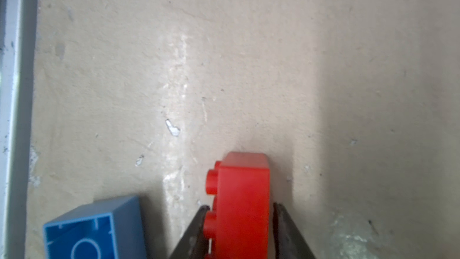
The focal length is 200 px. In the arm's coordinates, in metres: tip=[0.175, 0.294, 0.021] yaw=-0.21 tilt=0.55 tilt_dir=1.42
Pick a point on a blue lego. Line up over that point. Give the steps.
Blue lego: pixel (93, 239)
Spot straight below the gripper: (239, 219)
Offset right in the image ≈ -0.063 m
Offset up in the image ≈ -0.004 m
Image right, in the arm's axes = (cos(yaw), sin(yaw)) = (cos(-0.21), sin(-0.21)) = (0.978, -0.208)
Image up, in the arm's axes = (-sin(yaw), cos(yaw)) = (0.208, 0.978)
Move = offset right × image right + offset up × image up = -0.063 × (0.978, -0.208) + (-0.004) × (0.208, 0.978) = (-0.062, 0.009) m
New position = tip + move = (0.175, 0.294) + (-0.062, 0.009) = (0.113, 0.303) m
Distance to move = √((-0.062)² + 0.009²) = 0.063 m
Already lined up (within 0.02 m)? 0.063 ≥ 0.02, so no
